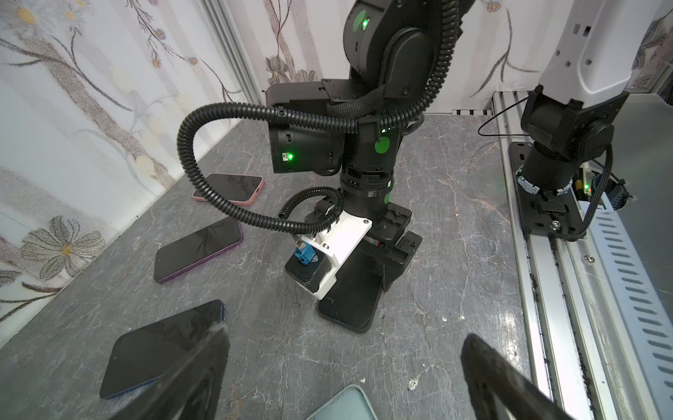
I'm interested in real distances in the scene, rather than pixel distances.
<question>How much distance lies between pixel (534, 158) and pixel (201, 323), point to point?</question>
<answer>52.3 cm</answer>
<question>Pixel (88, 127) is how far from the camera?</question>
<answer>46.0 cm</answer>
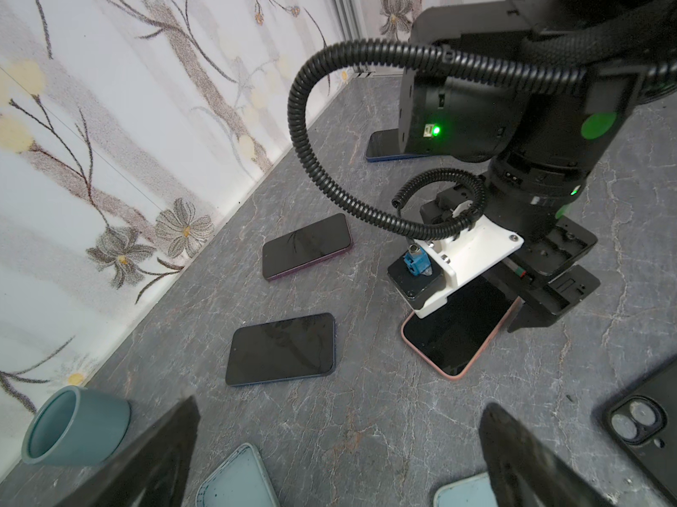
<question>How much distance lies between pixel (379, 143) and pixel (526, 382), point to point?</question>
<answer>40.2 cm</answer>
<question>Pixel (526, 382) is how far from the camera?</question>
<answer>26.0 cm</answer>
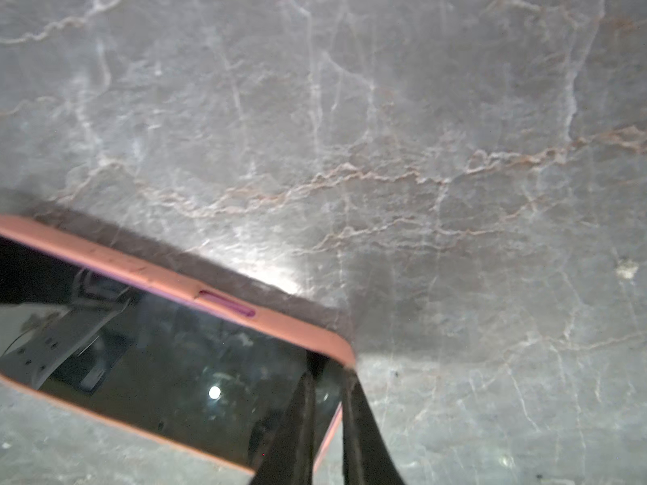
<question>How much distance lies between pixel (95, 412) and pixel (270, 229), point to point?</question>
<answer>11.7 cm</answer>
<question>Pixel (95, 412) is how far from the camera?</question>
<answer>12.6 cm</answer>
